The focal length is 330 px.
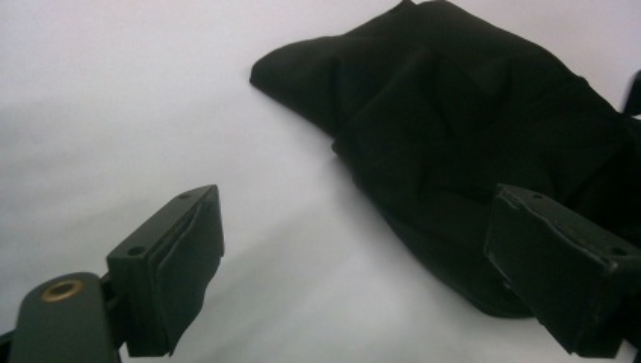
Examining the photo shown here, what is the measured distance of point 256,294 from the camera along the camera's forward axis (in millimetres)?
126

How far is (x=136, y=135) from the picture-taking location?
0.149m

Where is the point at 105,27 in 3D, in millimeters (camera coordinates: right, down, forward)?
(-118, -84, 178)

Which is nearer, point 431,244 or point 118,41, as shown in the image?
point 431,244

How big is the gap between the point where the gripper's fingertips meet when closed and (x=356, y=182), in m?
0.050

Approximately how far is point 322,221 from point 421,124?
66mm

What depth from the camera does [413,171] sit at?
0.141 meters

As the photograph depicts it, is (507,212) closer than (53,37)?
Yes

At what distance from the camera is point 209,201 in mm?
88

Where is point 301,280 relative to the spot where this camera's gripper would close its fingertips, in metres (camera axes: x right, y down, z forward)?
(-0.017, 0.032, 0.019)

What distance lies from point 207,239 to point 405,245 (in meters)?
0.093

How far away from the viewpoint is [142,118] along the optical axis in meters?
0.154

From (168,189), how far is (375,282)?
9.6 centimetres

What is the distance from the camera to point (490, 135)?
6.77 inches

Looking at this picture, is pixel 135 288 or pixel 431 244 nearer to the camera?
pixel 135 288

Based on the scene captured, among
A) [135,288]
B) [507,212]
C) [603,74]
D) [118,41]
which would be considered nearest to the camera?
[135,288]

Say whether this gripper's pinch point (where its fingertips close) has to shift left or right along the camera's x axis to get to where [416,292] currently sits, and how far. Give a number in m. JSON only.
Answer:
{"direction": "right", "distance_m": 0.031}

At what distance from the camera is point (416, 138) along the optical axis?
153mm

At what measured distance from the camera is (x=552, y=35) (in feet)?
0.927

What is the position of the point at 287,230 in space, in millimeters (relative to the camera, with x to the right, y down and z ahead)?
(-14, 21, 142)

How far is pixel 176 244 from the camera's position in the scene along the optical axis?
7.0 centimetres

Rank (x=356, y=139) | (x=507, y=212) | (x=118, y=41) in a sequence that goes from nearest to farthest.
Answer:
(x=507, y=212) → (x=356, y=139) → (x=118, y=41)

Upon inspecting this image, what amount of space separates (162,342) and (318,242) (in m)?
0.083

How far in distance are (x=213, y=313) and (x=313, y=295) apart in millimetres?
38

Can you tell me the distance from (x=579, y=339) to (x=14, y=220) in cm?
17.5

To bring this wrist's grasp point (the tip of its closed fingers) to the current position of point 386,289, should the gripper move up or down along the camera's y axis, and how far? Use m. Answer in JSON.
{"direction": "down", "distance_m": 0.038}

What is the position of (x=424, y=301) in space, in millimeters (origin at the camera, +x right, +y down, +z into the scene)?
(44, 51, 139)
